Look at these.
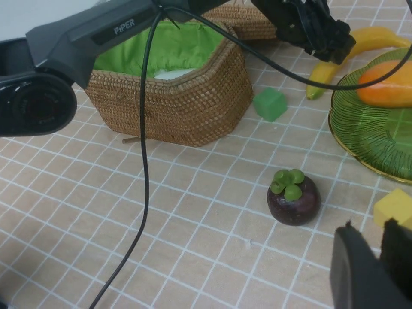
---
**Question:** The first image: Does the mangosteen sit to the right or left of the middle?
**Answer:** right

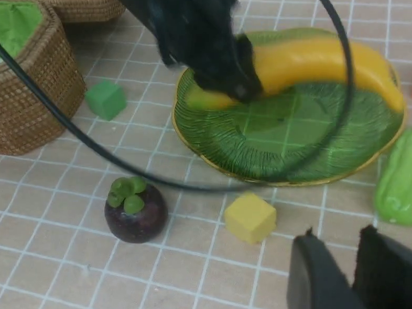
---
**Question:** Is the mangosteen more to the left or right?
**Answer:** left

